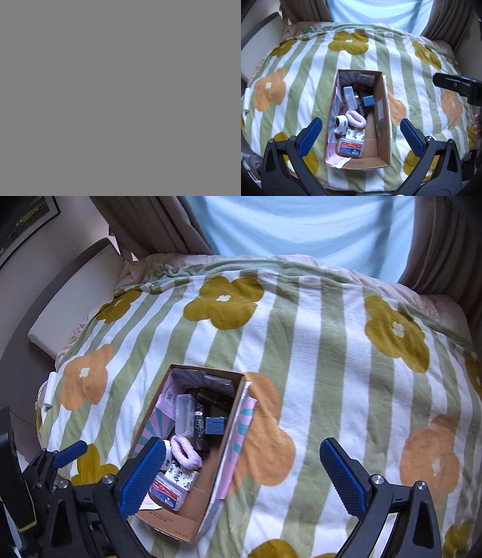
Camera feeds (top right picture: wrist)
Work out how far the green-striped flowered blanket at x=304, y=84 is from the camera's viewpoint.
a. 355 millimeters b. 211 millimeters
a
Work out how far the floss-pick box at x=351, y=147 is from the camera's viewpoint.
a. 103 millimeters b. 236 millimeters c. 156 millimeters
b
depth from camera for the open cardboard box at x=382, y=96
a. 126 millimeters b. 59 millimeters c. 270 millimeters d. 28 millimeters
c
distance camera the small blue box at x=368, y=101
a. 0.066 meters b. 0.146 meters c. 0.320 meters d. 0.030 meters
c
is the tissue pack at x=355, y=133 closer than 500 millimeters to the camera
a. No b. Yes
b
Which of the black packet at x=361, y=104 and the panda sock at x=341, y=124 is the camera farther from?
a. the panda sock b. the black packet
b
